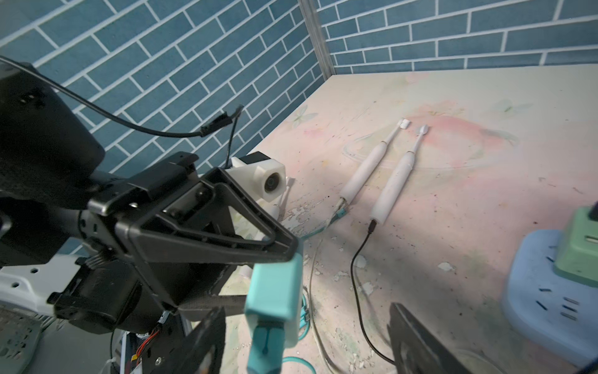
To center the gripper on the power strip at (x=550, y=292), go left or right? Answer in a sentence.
Pretty sure it's right.
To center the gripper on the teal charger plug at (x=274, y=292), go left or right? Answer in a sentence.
Pretty sure it's left.
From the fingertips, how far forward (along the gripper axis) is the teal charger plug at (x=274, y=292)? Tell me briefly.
Around 1.4 centimeters forward.
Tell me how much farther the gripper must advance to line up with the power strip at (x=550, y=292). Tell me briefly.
About 6.4 centimeters.
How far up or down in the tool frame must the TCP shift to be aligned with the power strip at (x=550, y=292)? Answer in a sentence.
You'd move 6.1 centimeters down.
